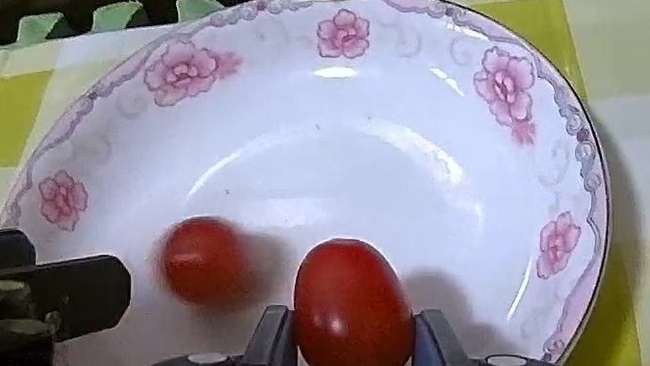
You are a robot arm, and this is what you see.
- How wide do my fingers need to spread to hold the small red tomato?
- 29 mm wide.
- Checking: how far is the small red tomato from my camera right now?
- 200 mm, roughly.
